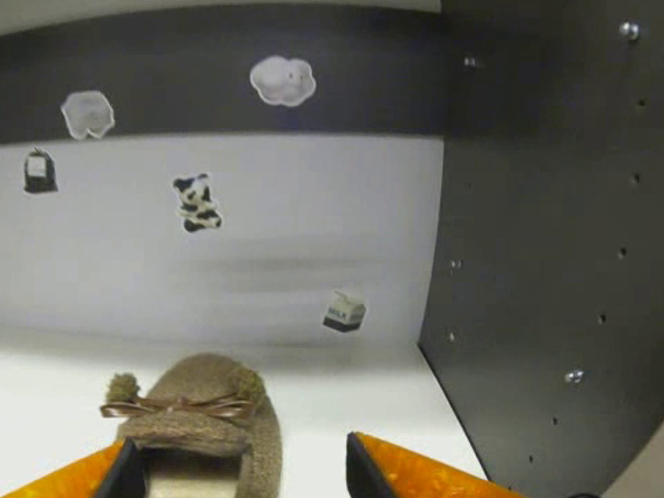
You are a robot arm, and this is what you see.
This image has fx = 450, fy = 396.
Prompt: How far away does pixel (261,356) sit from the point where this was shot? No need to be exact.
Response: about 0.37 m

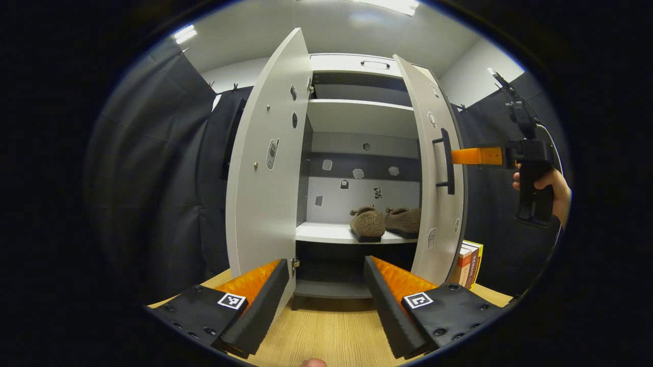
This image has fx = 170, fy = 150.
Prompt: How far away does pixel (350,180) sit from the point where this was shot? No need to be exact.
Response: about 0.70 m

